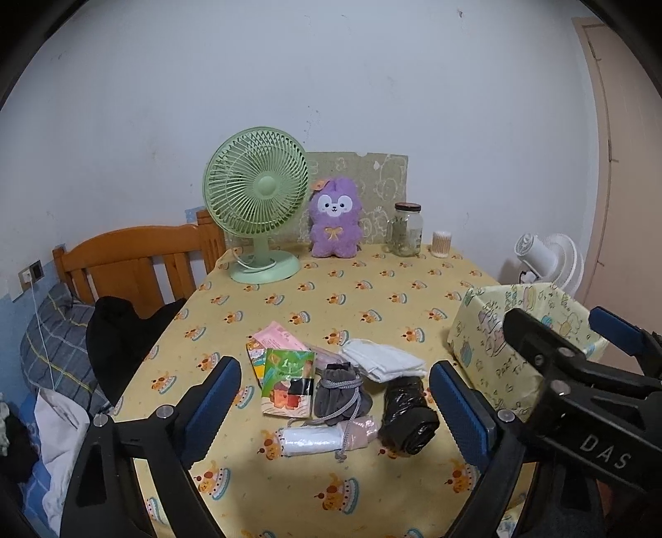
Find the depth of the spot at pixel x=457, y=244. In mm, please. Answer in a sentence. I'd say 787 mm.
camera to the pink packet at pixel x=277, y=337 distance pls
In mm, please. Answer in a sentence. The camera is 313 mm from the pink packet at pixel x=277, y=337.
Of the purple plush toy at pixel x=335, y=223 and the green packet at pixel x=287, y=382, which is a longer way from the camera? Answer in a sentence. I think the purple plush toy.
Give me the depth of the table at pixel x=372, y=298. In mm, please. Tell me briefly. Maybe 474 mm.
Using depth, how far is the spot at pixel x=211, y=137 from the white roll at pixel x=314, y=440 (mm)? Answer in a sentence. It comes to 766 mm.
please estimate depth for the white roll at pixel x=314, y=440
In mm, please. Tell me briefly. 204 mm, roughly.
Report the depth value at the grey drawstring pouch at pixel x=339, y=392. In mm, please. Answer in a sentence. It's about 233 mm away.
